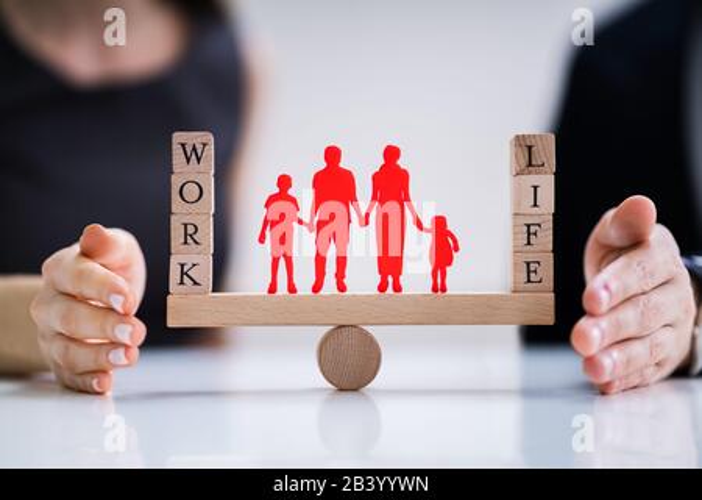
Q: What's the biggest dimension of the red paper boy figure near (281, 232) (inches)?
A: 2.9
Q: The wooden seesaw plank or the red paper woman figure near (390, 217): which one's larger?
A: wooden seesaw plank
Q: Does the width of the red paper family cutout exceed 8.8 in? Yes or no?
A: No
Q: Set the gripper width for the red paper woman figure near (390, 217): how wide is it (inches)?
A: 1.3
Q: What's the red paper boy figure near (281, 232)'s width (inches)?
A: 1.0
